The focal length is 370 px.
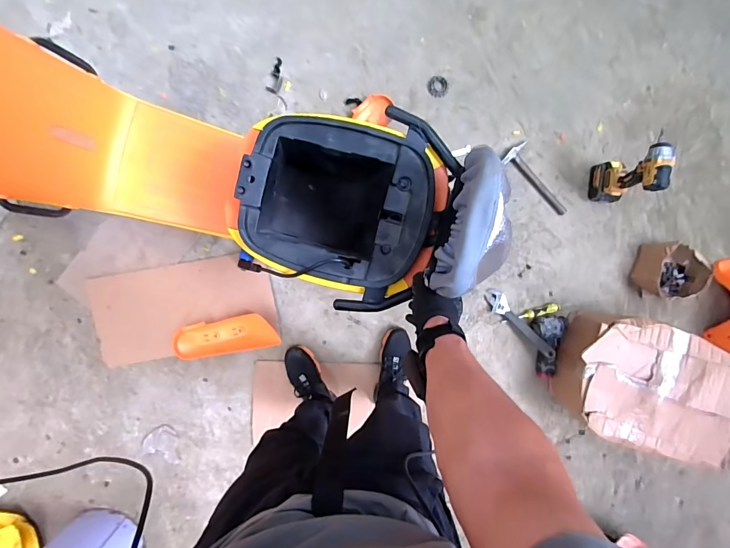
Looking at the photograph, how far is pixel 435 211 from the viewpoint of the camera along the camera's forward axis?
58.1cm

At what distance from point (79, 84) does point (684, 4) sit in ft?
5.855

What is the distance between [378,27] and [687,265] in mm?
1304

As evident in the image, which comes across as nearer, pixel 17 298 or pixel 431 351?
pixel 431 351

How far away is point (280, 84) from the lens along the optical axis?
3.773ft

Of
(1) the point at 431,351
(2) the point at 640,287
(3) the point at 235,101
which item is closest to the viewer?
(1) the point at 431,351

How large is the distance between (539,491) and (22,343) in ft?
4.903

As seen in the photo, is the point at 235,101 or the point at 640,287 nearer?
the point at 235,101

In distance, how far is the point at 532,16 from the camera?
3.875 feet

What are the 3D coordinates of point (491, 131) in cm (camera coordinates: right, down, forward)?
(41.4, -46.8, 120.3)

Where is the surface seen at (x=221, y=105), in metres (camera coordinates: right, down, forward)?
(-0.451, -0.529, 1.150)

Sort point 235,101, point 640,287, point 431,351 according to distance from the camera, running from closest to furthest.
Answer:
point 431,351
point 235,101
point 640,287

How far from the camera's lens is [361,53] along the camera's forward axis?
1153 mm

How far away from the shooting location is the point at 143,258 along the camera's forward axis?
119.2 cm

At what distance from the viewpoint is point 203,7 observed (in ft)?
3.768

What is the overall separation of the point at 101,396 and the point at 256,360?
51.4 cm

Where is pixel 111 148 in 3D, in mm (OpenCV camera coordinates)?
(-589, -291, 854)

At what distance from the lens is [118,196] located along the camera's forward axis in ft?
2.955

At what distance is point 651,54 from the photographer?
1239 millimetres

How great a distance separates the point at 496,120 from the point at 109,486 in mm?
1755

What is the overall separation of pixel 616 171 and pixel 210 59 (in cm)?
132.3

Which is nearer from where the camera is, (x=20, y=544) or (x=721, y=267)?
(x=20, y=544)

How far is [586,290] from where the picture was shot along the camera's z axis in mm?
1258
